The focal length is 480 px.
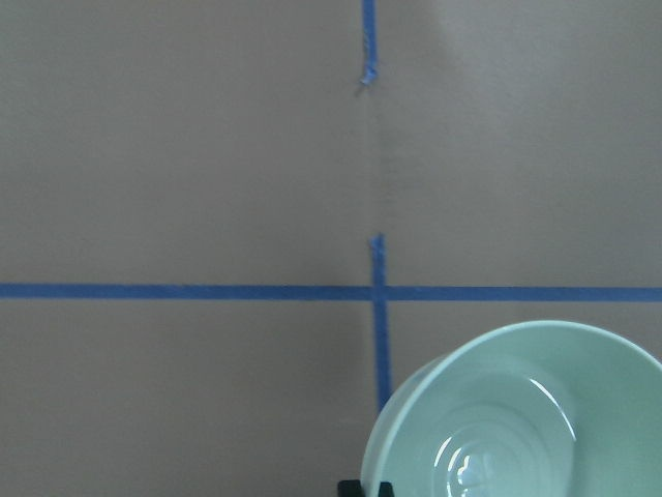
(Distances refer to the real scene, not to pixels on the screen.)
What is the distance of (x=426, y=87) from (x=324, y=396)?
0.23m

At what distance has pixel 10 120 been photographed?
1.111 feet

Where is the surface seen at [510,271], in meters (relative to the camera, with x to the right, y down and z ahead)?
(0.124, 0.014, 0.334)

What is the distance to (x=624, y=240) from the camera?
0.34 metres

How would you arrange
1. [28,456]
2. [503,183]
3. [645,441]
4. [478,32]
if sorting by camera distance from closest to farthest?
1. [645,441]
2. [28,456]
3. [503,183]
4. [478,32]

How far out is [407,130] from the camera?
1.159 ft

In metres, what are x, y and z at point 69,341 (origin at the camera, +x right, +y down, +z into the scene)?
(-0.168, 0.058, 0.309)

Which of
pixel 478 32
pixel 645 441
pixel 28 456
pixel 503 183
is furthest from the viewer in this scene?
pixel 478 32

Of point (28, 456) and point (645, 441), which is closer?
point (645, 441)

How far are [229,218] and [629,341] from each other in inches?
11.31

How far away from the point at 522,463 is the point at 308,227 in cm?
19.1

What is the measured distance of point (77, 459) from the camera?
294 mm

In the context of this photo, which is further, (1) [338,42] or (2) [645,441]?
(1) [338,42]

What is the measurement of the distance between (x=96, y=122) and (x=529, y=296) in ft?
1.07

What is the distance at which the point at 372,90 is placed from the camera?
359mm

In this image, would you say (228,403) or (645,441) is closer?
(645,441)

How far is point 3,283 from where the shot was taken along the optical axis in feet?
1.03

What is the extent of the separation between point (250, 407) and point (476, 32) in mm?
323

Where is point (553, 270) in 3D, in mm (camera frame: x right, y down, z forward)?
(155, 14, 336)

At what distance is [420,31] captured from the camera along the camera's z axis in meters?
0.37

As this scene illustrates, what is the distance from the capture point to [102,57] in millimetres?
353

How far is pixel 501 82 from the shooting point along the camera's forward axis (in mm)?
366

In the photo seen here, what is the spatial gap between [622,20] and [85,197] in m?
0.43
